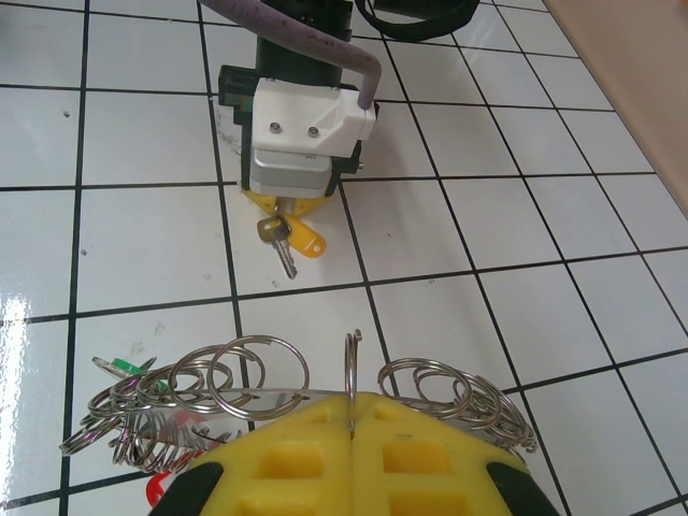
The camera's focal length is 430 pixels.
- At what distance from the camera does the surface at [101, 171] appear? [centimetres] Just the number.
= 31.5
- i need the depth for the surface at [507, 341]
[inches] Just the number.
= 13.3
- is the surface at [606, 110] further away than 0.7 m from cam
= No
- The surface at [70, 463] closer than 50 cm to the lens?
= Yes
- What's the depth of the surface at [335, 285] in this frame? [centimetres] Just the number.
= 32.1
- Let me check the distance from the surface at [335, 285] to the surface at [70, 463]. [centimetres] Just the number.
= 19.4
